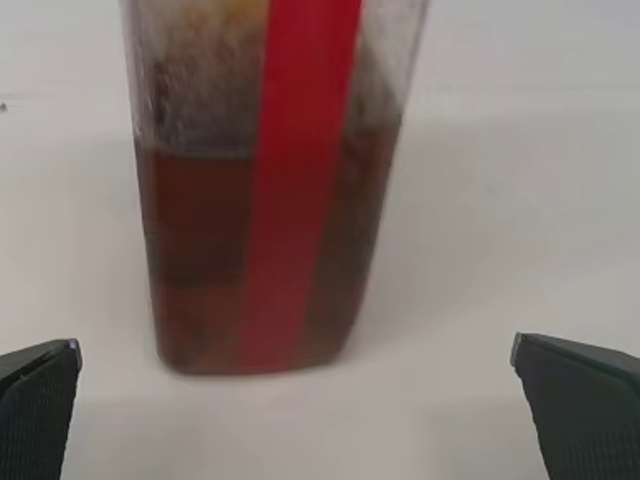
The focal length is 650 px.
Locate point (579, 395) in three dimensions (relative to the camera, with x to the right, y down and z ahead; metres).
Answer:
(0.034, 0.020, 0.086)

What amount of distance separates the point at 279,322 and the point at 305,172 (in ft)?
0.105

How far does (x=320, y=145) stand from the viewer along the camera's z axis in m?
0.104

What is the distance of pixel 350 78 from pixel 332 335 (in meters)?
0.055

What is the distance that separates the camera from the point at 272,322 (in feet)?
0.403

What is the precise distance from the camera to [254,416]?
124mm

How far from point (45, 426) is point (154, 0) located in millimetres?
61

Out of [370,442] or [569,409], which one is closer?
[569,409]

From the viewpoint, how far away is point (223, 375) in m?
0.132

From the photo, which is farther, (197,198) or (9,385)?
(197,198)

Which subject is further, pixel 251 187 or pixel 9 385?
pixel 251 187

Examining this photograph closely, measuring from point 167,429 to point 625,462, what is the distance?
0.249 ft

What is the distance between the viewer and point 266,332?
0.125 metres

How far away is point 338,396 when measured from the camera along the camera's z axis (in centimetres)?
13.1

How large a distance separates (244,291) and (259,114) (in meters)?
0.033

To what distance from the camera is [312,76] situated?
0.320ft

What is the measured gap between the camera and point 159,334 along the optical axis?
128mm

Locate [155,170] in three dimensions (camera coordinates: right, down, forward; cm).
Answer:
(-2.7, -1.1, 10.7)

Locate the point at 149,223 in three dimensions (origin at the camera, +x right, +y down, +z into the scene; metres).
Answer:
(-0.030, -0.003, 0.115)

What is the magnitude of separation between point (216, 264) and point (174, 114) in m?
0.027

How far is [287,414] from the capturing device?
12.6cm
